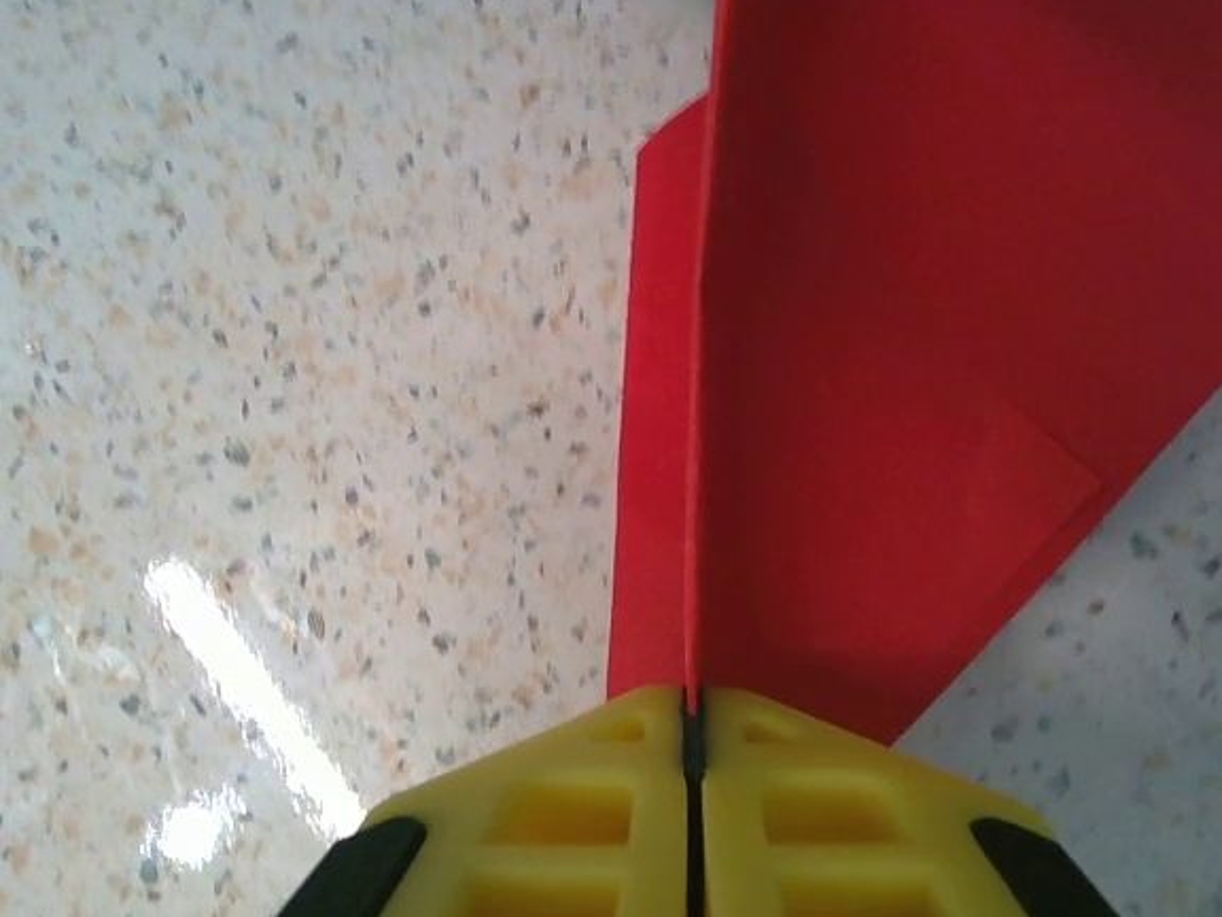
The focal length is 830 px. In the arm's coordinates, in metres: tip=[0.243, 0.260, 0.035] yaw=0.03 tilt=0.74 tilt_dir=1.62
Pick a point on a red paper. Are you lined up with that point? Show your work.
Red paper: pixel (1010, 170)
Going straight down, the gripper lands at: (698, 717)
Error right in the picture ≈ 0.051 m
Error up in the picture ≈ 0.081 m
Picture right, in the arm's axes = (cos(yaw), sin(yaw)) = (cos(0.03), sin(0.03)) = (1.000, 0.030)
Picture up, in the arm's axes = (-sin(yaw), cos(yaw)) = (-0.030, 1.000)
Move = error right × picture right + error up × picture up = 0.051 × (1.000, 0.030) + 0.081 × (-0.030, 1.000) = (0.049, 0.083) m
Target = tip + move = (0.243, 0.260) + (0.049, 0.083) = (0.292, 0.343) m
Distance to move = √(0.049² + 0.083²) = 0.096 m
Lined up (within 0.02 m)? 0.096 ≥ 0.02, so no
